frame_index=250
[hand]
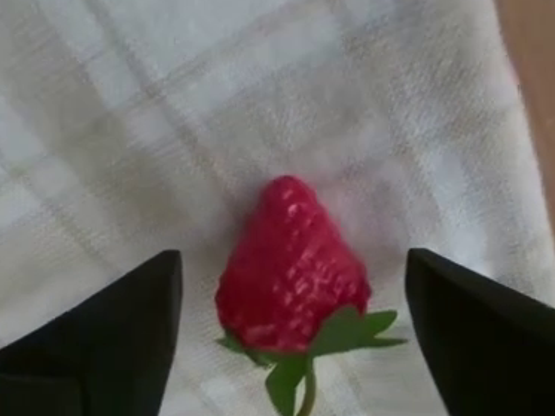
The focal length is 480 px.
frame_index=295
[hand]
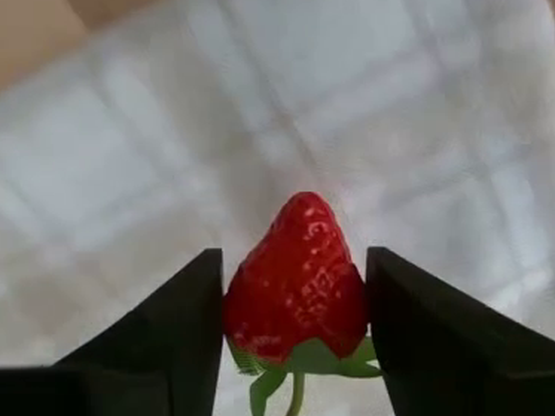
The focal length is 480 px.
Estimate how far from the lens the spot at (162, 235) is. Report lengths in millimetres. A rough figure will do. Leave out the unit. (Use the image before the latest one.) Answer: 110
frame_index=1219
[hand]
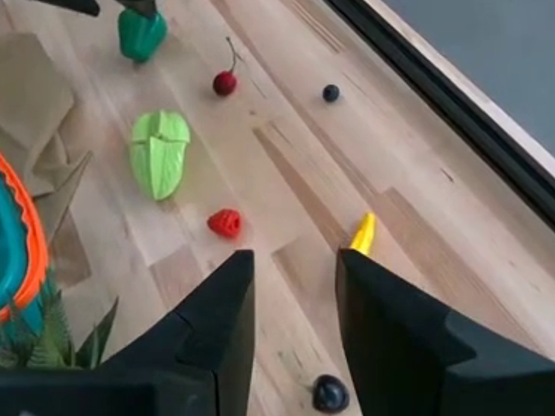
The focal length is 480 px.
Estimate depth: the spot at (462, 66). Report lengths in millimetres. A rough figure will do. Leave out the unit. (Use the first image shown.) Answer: 96
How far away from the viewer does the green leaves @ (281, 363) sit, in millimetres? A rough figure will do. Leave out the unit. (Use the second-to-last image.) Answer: 96
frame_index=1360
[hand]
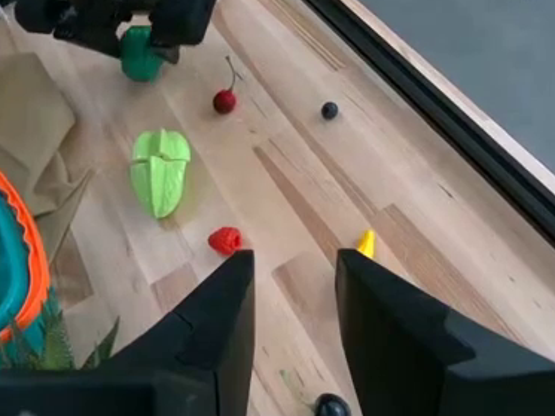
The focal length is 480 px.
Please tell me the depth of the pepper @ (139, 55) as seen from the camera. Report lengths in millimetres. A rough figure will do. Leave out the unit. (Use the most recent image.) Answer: 468
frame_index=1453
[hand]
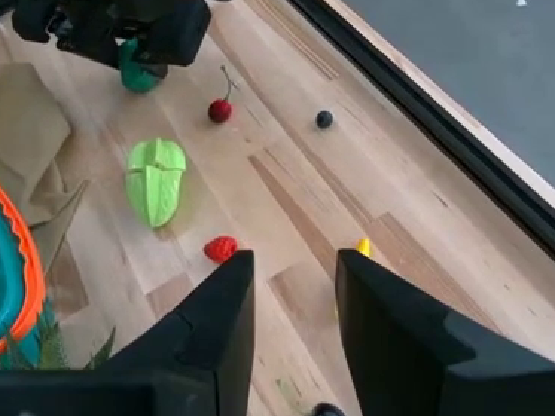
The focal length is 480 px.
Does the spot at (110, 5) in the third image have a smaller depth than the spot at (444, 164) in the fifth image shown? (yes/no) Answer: no
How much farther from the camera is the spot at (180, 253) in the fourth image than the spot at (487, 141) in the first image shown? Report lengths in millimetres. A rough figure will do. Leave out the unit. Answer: 298
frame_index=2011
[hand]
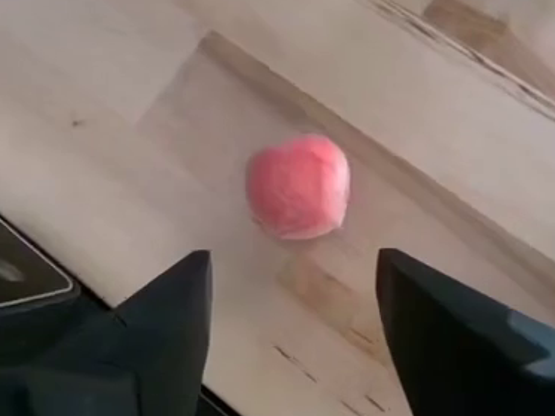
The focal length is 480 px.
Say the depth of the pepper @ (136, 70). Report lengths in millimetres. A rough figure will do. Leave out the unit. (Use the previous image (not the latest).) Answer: 470
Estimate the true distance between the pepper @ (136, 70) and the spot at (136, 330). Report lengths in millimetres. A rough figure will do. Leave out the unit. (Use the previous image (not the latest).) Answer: 253
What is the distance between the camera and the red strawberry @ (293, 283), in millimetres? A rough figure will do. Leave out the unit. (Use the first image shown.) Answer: 92
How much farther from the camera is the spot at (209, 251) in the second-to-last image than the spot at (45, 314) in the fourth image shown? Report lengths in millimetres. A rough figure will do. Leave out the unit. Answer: 64
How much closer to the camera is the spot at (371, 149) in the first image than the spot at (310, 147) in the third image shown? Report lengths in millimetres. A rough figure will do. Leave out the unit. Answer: 313
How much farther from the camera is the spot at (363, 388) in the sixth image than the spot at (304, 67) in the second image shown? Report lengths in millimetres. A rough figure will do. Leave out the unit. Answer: 34
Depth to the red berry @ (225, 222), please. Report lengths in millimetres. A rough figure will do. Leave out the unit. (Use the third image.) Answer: 379
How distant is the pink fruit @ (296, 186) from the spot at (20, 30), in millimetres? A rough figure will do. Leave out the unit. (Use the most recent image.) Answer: 121
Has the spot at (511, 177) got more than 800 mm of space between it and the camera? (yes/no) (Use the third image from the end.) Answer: no
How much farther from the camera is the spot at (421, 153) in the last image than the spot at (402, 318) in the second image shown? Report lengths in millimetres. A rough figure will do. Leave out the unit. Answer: 73
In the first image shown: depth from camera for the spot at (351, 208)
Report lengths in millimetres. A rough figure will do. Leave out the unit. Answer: 110
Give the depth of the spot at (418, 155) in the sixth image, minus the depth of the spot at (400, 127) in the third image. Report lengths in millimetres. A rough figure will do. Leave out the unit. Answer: -256
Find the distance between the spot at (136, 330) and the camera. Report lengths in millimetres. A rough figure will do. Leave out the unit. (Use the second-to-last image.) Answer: 379
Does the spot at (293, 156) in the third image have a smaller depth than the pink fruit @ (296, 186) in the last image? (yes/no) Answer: no
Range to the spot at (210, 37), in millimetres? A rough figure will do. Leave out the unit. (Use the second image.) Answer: 115
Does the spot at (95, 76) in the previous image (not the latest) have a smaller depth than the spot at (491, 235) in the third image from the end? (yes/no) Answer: no
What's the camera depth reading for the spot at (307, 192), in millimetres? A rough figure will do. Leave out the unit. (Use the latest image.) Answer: 131
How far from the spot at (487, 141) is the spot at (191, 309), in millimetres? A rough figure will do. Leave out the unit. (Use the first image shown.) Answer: 79
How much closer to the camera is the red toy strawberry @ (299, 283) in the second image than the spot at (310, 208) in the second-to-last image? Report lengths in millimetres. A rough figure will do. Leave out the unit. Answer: 313
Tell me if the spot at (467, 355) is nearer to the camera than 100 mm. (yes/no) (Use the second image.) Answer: yes
